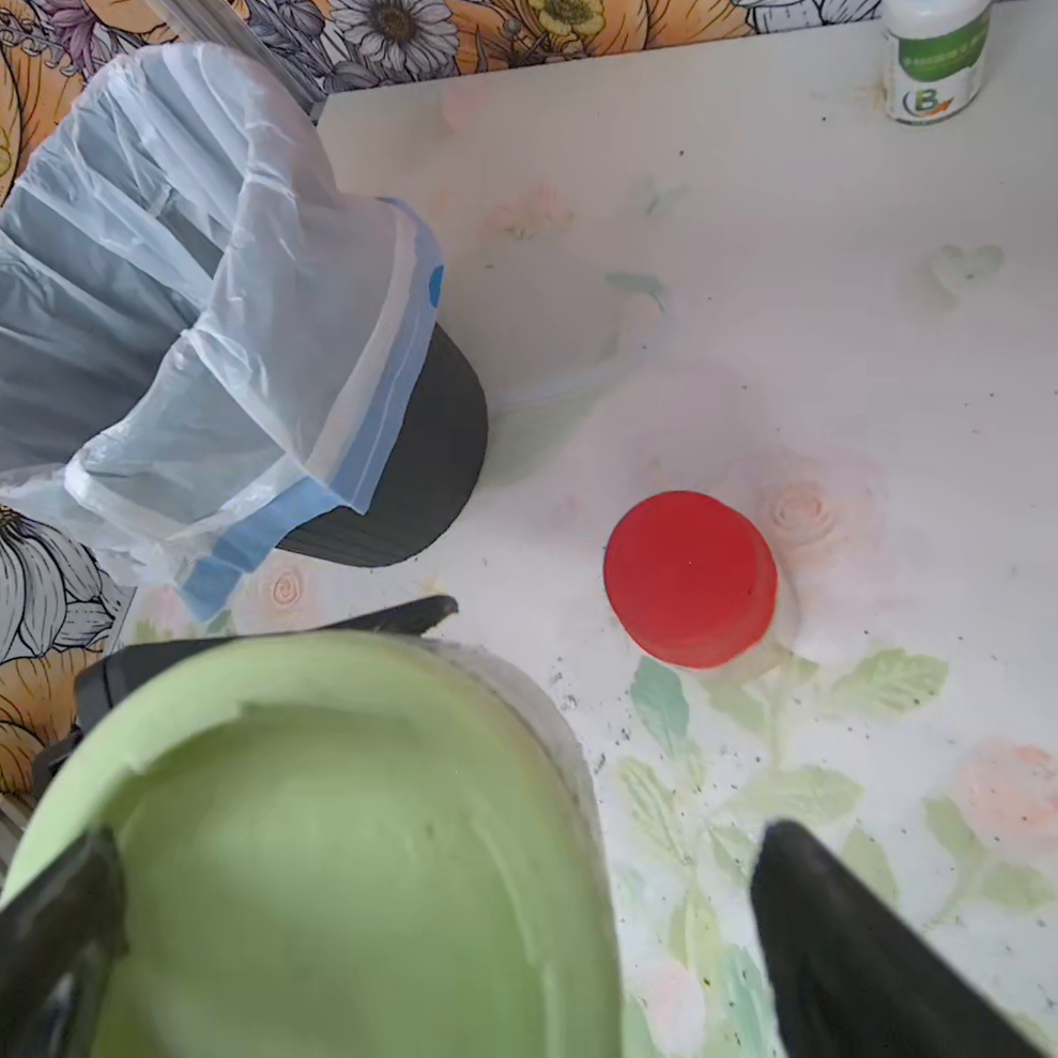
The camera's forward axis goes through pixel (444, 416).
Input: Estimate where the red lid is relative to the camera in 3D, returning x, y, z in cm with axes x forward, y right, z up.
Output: (30.9, 10.7, -4.5)
